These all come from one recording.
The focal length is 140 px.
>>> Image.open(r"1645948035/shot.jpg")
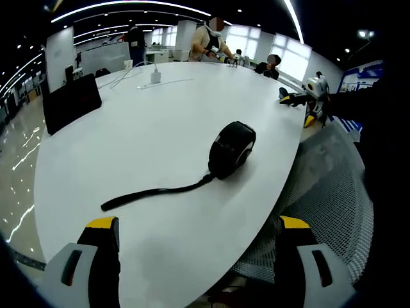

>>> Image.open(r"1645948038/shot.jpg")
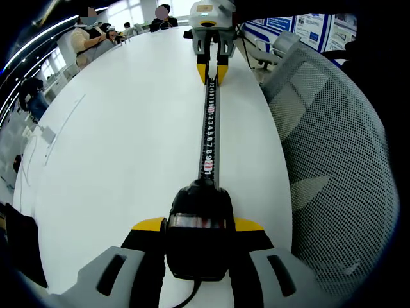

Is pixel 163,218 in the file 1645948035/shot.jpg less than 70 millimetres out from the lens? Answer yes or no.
No.

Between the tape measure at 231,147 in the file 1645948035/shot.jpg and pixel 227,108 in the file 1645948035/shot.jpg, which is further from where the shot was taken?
Pixel 227,108 in the file 1645948035/shot.jpg.

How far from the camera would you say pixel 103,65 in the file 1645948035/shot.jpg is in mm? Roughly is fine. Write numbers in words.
Seven hundred four millimetres.

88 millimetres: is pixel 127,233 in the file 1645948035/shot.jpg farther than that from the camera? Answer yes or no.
Yes.

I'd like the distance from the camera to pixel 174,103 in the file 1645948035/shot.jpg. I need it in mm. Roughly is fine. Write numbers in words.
Four hundred seven millimetres.

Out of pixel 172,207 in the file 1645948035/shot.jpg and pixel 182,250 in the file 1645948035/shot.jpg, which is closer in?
Pixel 182,250 in the file 1645948035/shot.jpg.

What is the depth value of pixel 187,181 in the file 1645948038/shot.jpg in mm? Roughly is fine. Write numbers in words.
One hundred seventy-five millimetres.

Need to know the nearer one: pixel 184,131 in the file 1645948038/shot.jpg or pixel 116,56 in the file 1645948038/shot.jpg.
Pixel 184,131 in the file 1645948038/shot.jpg.

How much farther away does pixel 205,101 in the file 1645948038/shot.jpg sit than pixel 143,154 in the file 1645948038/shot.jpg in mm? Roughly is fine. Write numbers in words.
Fifty-five millimetres.

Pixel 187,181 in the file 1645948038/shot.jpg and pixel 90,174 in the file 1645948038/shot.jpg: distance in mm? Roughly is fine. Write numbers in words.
One hundred eighty millimetres.

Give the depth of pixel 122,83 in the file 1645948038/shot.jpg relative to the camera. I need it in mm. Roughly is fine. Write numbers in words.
Three hundred twenty-six millimetres.

